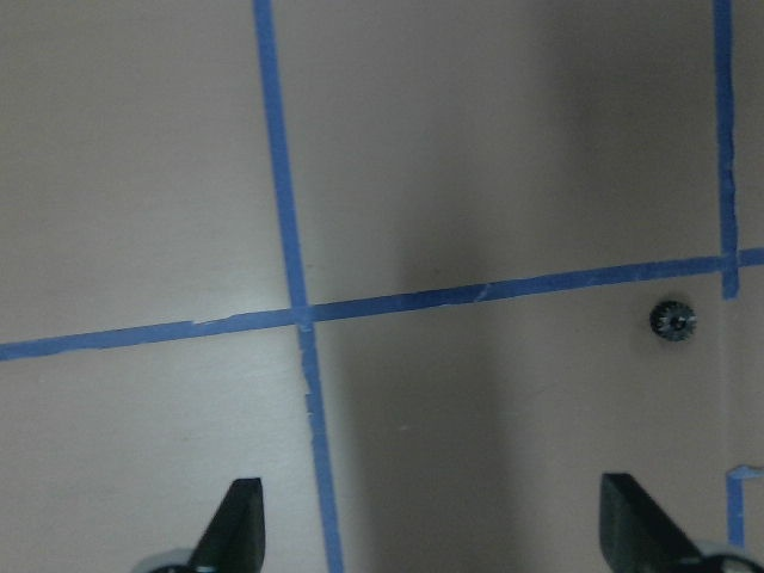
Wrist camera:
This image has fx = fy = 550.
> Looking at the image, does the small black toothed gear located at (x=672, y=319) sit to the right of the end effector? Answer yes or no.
Yes.
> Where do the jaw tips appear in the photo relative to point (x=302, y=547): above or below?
Above.
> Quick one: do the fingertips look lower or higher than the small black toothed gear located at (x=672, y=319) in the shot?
Lower.
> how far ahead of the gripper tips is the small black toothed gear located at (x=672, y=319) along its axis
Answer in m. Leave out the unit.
0.16
